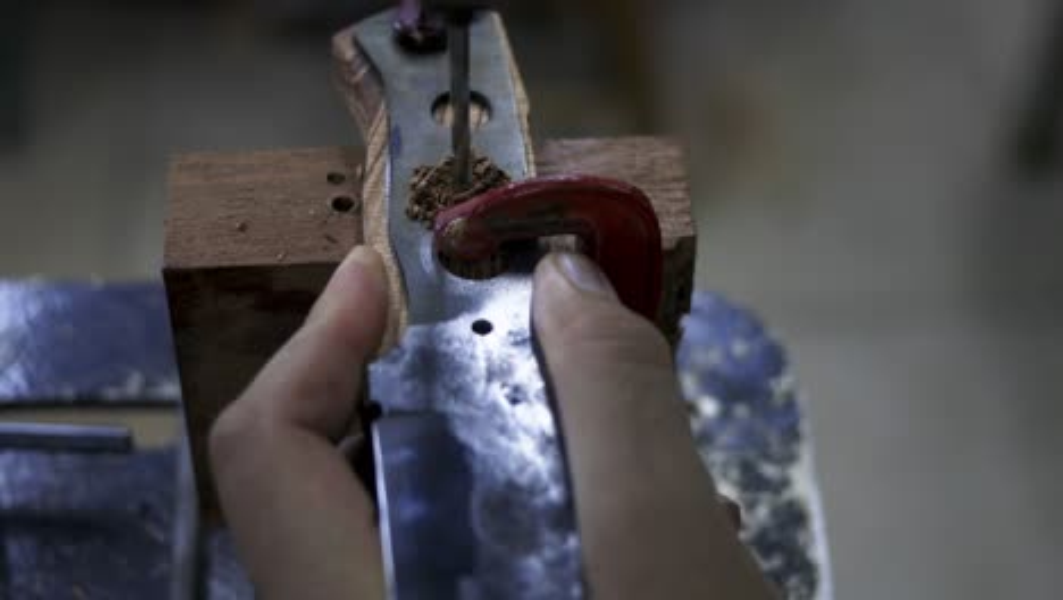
how long is the wooden clamp block at (314, 223) actually, not in the image -> 9.2 cm
The wooden clamp block at (314, 223) to the drill bit at (459, 96), how far? -> 3.5 cm
I need the width of the drill bit at (459, 96). -> 0.4 cm
